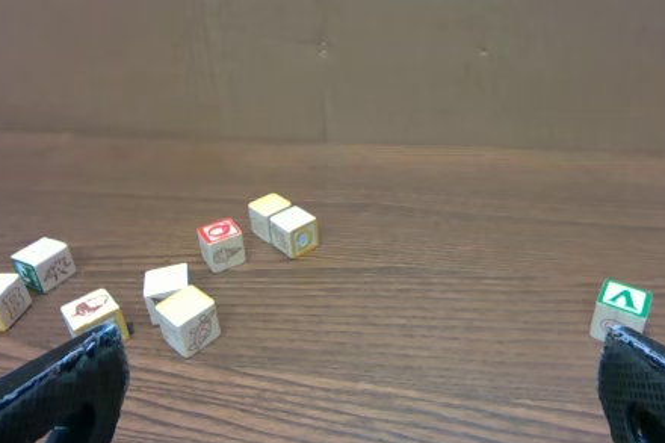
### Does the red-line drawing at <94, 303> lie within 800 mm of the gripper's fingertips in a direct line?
Yep

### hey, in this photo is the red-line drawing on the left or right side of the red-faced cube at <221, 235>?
left

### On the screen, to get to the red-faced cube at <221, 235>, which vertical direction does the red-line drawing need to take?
up

